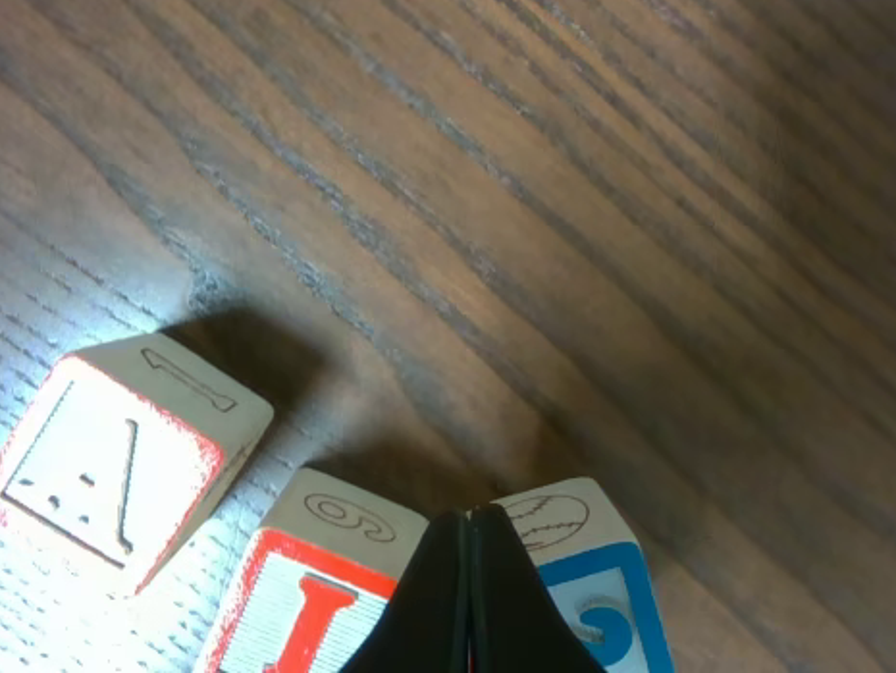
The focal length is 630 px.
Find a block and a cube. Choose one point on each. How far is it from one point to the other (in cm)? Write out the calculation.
Block: at (116, 463), depth ≈ 9.6 cm
Cube: at (579, 540), depth ≈ 10.5 cm
Gap across the image ≈ 7.5 cm
Depth gap = 10.5 - 9.6 = 0.9 cm
Straight-line distance = √(gap across the image² + depth gap²) = √(7.5² + 0.9²) = 7.6 cm
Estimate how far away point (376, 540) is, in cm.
10.8
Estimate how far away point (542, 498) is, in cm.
12.4
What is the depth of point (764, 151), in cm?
12.5
